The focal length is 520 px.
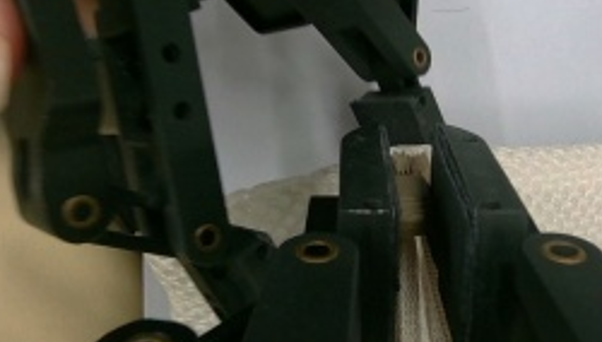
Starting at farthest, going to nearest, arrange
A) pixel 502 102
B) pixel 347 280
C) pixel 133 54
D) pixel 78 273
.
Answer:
pixel 78 273 → pixel 502 102 → pixel 133 54 → pixel 347 280

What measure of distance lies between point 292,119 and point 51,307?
0.419 feet

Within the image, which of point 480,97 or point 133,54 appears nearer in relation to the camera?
point 133,54

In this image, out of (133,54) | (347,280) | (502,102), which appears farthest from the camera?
(502,102)

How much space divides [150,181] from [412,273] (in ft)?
0.176

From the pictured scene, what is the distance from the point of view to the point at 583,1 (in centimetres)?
19.2

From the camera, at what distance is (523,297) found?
0.066m

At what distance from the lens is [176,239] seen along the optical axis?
0.104 m

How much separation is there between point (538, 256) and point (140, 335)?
0.049 meters

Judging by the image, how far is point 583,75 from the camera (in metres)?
0.186

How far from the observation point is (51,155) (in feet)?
0.298

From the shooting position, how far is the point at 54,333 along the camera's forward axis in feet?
0.743

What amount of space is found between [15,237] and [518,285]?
0.223 m

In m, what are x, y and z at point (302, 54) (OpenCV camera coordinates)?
(0.001, -0.045, 0.200)

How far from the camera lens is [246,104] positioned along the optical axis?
0.651 ft

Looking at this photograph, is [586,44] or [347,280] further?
[586,44]

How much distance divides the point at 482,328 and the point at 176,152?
2.40 inches

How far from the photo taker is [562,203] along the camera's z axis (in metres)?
0.158

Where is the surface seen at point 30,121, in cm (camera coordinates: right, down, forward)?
(-4.4, -0.8, 9.1)

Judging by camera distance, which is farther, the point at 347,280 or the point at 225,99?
the point at 225,99

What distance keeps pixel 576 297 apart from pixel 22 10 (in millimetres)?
90

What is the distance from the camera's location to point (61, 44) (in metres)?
0.087

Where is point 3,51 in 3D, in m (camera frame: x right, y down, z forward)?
(-0.047, -0.019, 0.087)
